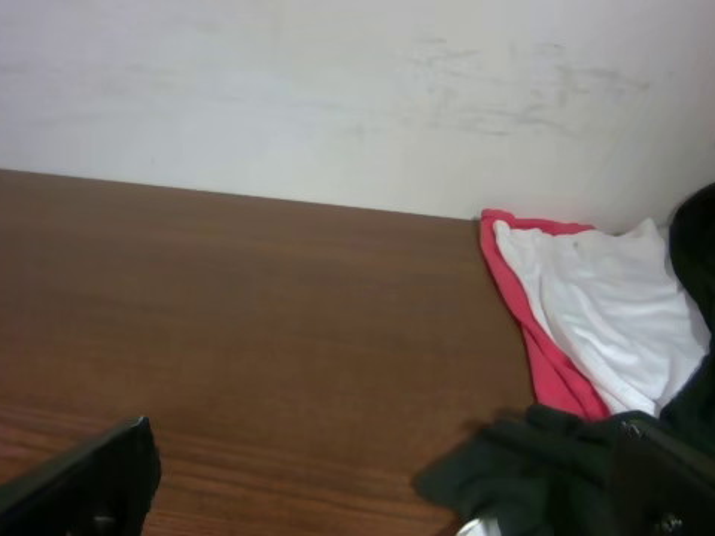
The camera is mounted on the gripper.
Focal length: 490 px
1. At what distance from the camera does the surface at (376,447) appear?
The camera sees the surface at (376,447) at a depth of 30.9 centimeters.
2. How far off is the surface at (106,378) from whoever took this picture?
From where the picture was taken, the surface at (106,378) is about 34.9 centimeters away.
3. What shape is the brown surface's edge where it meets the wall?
It is a straight line.
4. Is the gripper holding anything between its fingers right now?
No, nothing
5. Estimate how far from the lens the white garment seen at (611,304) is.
Along the camera's viewing axis, the white garment seen at (611,304) is 45.8 centimeters out.
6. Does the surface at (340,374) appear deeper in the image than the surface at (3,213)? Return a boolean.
false
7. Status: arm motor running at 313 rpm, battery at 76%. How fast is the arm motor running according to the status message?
313 rpm
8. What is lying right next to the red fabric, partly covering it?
A white cloth
